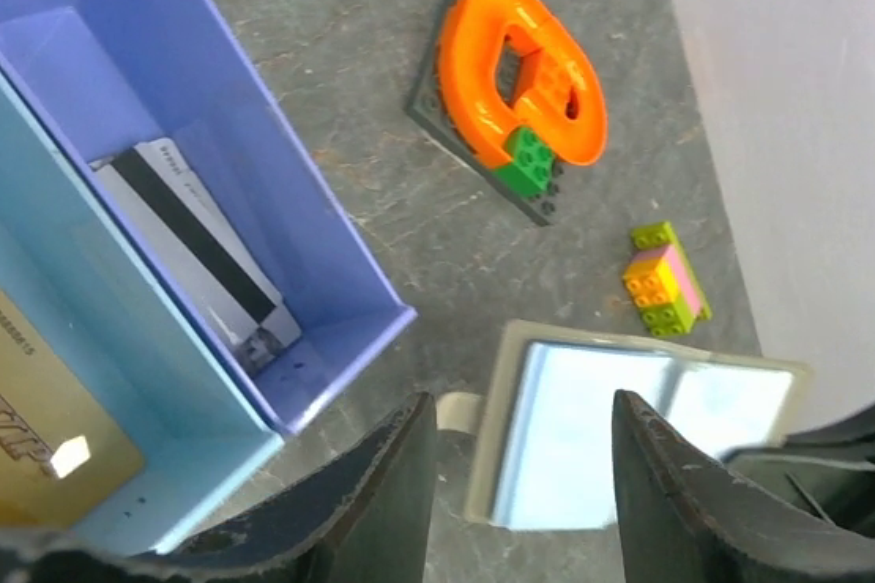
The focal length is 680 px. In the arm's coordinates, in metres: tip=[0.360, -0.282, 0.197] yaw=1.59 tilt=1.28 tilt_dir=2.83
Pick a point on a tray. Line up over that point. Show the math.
Tray: at (327, 240)
Going straight down, the gripper lands at: (268, 435)
Error right in the picture ≈ 0.026 m
Error up in the picture ≈ 0.080 m
Picture right, in the arm's axes = (cos(yaw), sin(yaw)) = (cos(1.59), sin(1.59)) = (-0.019, 1.000)
Picture up, in the arm's axes = (-sin(yaw), cos(yaw)) = (-1.000, -0.019)
Move = error right * picture right + error up * picture up = 0.026 * (-0.019, 1.000) + 0.080 * (-1.000, -0.019) = (-0.080, 0.024) m
Goal = tip + move = (0.360, -0.282) + (-0.080, 0.024) = (0.280, -0.258) m
Distance to move = sqrt((-0.080)^2 + 0.024^2) = 0.084 m
Lined up before moving (within 0.02 m)? 0.084 >= 0.02, so no
